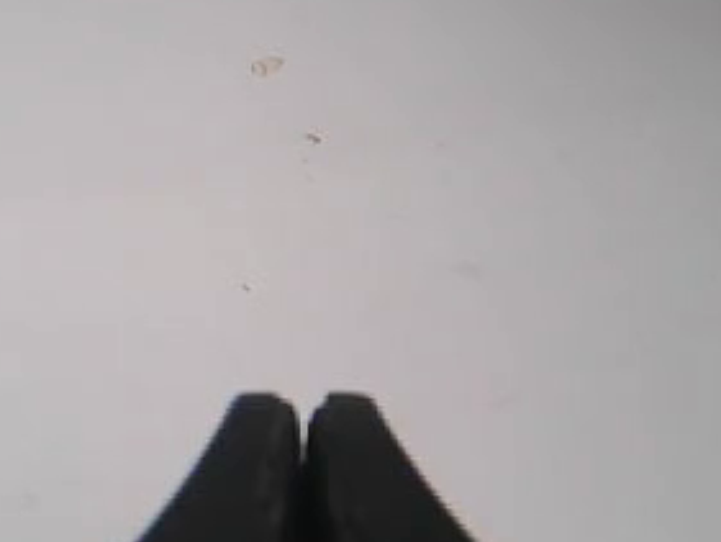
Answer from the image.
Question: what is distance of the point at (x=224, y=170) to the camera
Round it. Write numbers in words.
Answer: Fifty centimetres.

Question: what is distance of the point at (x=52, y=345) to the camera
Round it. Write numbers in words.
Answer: Forty-two centimetres.

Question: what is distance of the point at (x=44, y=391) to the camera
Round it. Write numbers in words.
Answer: Forty centimetres.

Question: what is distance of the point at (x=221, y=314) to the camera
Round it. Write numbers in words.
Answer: Forty-three centimetres.

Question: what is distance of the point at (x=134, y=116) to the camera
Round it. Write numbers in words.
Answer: Fifty-four centimetres.

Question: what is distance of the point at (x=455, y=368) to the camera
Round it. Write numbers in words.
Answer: Forty centimetres.

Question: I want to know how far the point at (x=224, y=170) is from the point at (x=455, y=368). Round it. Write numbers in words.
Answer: Fourteen centimetres.

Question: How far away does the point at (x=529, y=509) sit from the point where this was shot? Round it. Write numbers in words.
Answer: Thirty-six centimetres.

